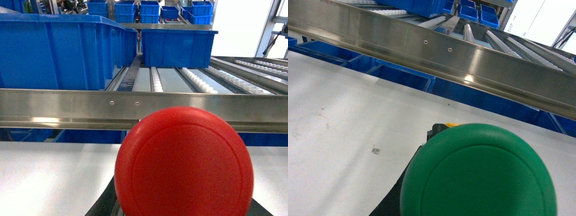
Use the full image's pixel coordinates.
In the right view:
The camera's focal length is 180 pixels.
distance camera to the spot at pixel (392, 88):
499 millimeters
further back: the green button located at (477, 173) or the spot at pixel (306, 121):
The spot at pixel (306, 121)
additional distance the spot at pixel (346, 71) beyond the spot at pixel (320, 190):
238 millimeters
